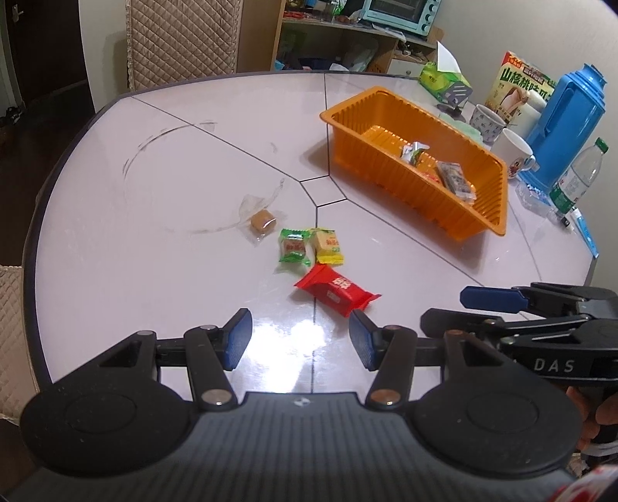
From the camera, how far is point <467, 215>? 307 mm.
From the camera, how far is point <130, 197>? 299 mm.
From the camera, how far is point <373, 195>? 373 mm.
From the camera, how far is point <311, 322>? 257 mm.
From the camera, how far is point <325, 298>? 256 mm.
